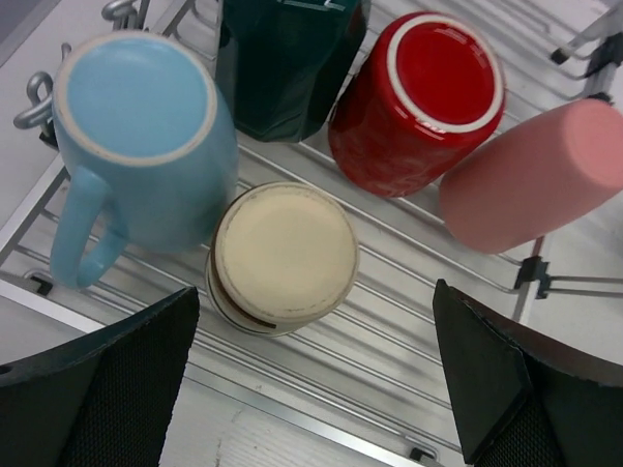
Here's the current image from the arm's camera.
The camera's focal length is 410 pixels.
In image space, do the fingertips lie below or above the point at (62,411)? above
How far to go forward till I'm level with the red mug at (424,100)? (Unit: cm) approximately 11.6cm
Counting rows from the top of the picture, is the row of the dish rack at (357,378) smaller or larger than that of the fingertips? larger
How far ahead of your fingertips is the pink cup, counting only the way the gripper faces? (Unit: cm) approximately 9.0cm
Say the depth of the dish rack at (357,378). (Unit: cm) approximately 30.4cm
